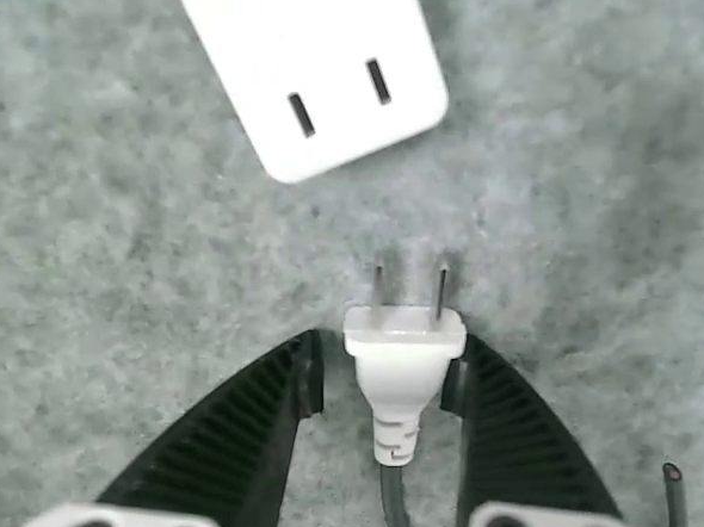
the white rectangular plastic outlet block near (321, 74) depth from viewpoint ... 0.08 m.
depth diff the white two-prong plastic plug near (403, 364) - the spot at pixel (382, 53) ... 0.03 m.
greater camera distance (the spot at pixel (133, 476), the spot at pixel (588, 357)) ... The spot at pixel (588, 357).
range to the spot at pixel (495, 8) ... 0.09 m.
measured depth of the spot at pixel (17, 79) ... 0.10 m.
